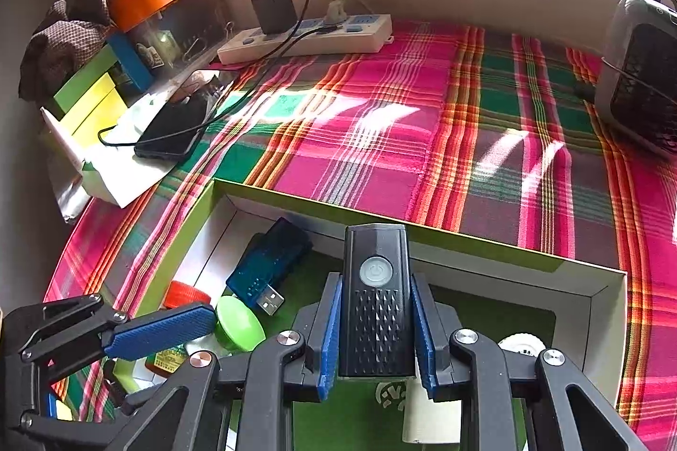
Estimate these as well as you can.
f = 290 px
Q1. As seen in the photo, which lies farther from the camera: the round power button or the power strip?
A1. power strip

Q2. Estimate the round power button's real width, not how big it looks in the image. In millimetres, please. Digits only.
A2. 13

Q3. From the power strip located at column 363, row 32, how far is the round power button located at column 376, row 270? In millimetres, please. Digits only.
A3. 286

